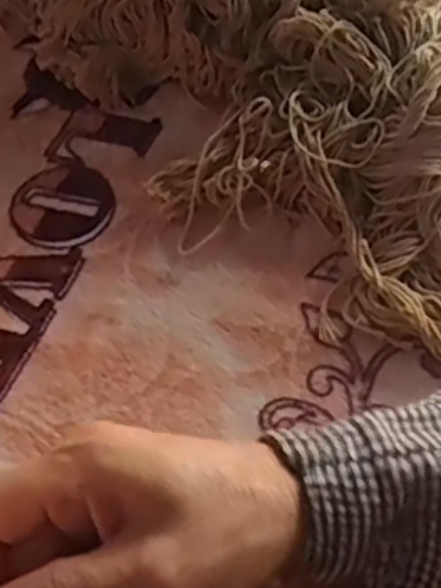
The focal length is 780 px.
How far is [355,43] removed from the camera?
1.392 feet

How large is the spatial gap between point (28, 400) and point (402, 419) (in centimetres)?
19.1

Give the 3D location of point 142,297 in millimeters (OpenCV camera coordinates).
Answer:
(-40, 2, 406)

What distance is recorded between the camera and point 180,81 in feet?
1.579

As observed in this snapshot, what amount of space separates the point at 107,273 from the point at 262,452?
0.183 meters

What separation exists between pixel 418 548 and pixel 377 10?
309mm

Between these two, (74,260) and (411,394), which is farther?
(74,260)

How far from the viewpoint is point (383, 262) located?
39.1cm

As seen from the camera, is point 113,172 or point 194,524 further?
point 113,172

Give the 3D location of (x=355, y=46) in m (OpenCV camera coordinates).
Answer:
(0.074, -0.136, 0.425)

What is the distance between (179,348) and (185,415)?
0.035 meters

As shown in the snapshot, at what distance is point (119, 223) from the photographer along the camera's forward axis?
436 millimetres

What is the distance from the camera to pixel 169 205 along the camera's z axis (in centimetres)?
42.8

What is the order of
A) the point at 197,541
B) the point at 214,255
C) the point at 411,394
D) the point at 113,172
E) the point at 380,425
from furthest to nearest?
the point at 113,172
the point at 214,255
the point at 411,394
the point at 380,425
the point at 197,541

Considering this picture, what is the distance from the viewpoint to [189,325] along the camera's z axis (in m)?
0.393

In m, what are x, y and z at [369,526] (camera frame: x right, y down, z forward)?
(0.049, 0.077, 0.253)

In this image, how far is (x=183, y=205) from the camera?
42.6 cm

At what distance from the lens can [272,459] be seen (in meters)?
0.258

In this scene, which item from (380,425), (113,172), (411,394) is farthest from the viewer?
(113,172)

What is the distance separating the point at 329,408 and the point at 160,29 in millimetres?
255

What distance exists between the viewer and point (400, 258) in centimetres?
38.8

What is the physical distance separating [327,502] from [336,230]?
18.9 centimetres

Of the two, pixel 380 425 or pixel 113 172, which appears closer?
pixel 380 425
